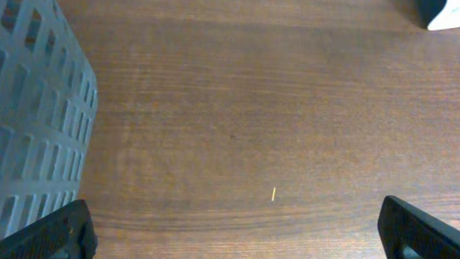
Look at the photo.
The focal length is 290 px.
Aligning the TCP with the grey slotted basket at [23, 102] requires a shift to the left.
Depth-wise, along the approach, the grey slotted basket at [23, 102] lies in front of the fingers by 10.1 centimeters.
